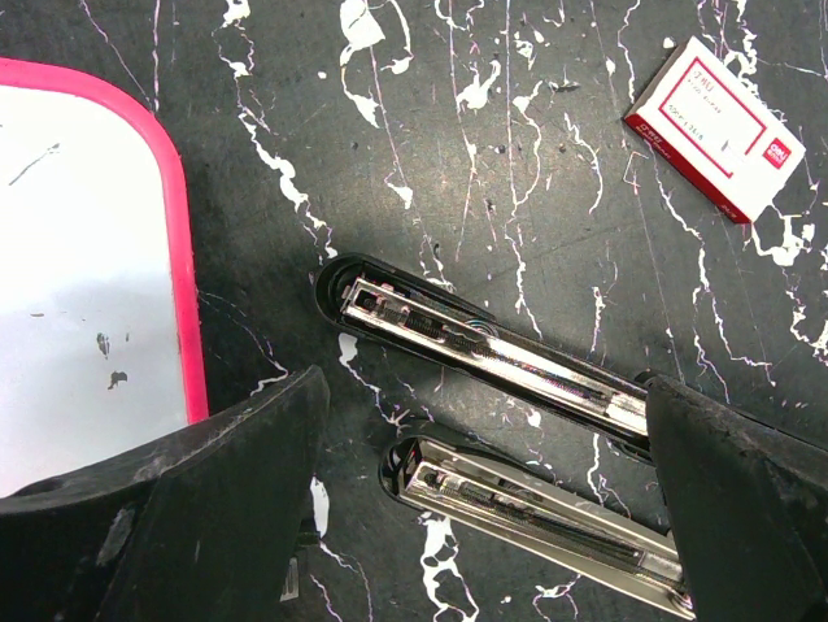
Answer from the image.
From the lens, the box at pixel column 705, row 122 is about 8.7 inches away.
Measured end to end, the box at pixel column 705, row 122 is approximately 2.7 inches.
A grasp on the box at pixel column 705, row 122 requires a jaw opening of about 1.6 inches.
